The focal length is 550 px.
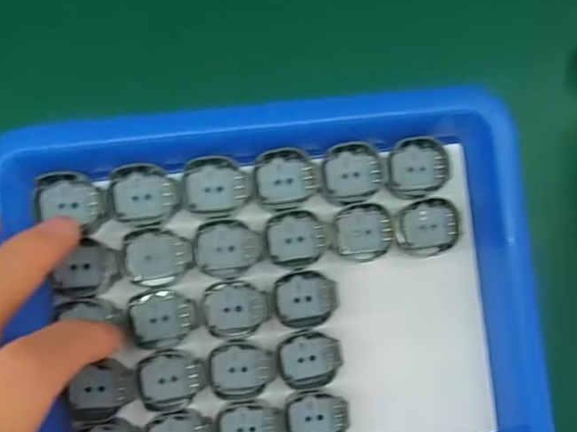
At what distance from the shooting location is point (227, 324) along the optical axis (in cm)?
23.2

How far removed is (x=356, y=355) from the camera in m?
0.245

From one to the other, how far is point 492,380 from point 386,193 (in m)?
0.099

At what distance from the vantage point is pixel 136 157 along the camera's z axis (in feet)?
0.801

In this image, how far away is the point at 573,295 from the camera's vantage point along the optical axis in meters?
0.278

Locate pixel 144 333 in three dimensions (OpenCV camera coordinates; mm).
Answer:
(-60, 50, 230)

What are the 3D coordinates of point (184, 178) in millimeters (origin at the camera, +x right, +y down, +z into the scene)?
(-43, -14, 238)

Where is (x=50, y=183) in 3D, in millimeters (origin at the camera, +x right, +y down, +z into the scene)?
(-97, -12, 238)

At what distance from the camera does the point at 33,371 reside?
6.52 inches

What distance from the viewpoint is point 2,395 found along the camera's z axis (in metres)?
0.159

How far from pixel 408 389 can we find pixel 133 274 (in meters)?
0.133

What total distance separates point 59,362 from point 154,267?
68mm

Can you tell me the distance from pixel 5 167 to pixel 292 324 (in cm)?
12.6

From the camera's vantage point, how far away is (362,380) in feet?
0.800

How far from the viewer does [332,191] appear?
0.242 m

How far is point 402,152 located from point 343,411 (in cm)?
11.6

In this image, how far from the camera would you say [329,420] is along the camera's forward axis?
226 mm

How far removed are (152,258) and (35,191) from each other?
0.174 ft
